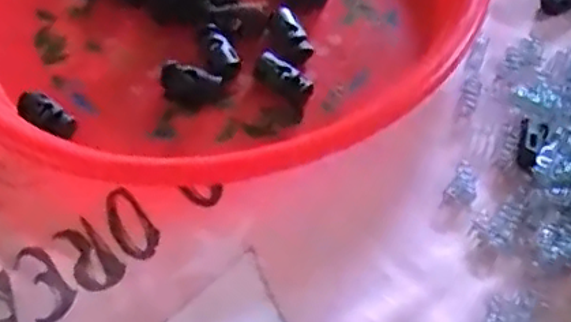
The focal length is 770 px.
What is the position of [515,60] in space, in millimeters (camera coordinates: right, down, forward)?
(103, -45, 343)

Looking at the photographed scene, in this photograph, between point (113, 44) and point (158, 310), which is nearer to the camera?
point (158, 310)

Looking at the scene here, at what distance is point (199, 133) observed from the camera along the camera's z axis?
0.327m

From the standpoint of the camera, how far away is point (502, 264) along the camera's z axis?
0.933 ft

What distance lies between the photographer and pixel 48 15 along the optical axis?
367 millimetres

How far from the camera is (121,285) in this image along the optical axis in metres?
0.288

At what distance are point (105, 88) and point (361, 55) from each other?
0.115 meters

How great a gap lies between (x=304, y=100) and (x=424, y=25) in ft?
0.236

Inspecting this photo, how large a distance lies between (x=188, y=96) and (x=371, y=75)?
3.15 inches

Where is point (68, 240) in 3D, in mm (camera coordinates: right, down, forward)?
(-84, 31, 303)

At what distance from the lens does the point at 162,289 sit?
0.943 ft

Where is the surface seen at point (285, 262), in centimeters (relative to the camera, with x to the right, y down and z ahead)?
(0.0, 3.8, 29.2)

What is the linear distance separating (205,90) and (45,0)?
102 millimetres

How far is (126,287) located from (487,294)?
133 mm

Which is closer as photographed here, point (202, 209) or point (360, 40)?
point (202, 209)

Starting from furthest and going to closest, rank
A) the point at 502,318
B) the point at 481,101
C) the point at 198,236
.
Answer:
the point at 481,101 > the point at 198,236 > the point at 502,318

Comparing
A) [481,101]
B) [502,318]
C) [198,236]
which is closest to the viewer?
[502,318]

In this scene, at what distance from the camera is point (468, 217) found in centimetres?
29.9

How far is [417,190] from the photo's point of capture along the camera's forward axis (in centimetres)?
30.6

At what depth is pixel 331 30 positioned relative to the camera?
0.357 m

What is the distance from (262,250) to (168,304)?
0.134 ft

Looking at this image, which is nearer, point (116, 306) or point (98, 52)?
point (116, 306)

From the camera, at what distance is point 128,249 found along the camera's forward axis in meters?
0.299
